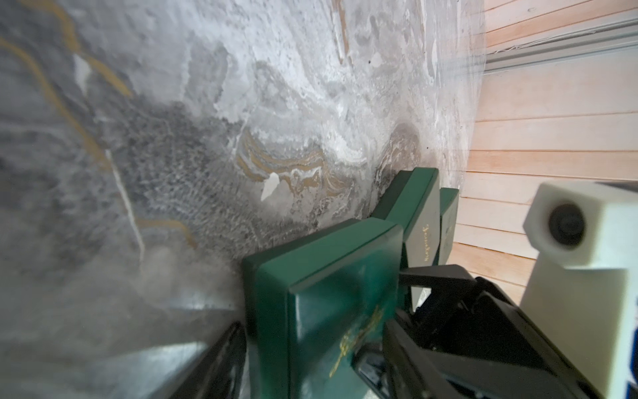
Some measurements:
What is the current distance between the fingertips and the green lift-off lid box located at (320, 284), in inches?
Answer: Around 1 in to the green lift-off lid box located at (320, 284).
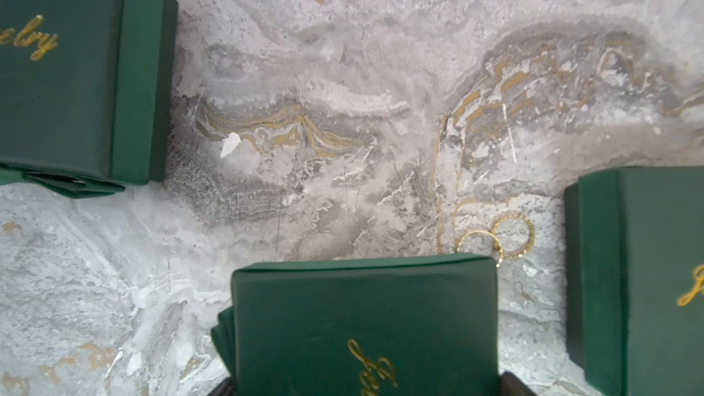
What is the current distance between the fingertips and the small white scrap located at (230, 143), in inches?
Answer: Around 5 in to the small white scrap located at (230, 143).
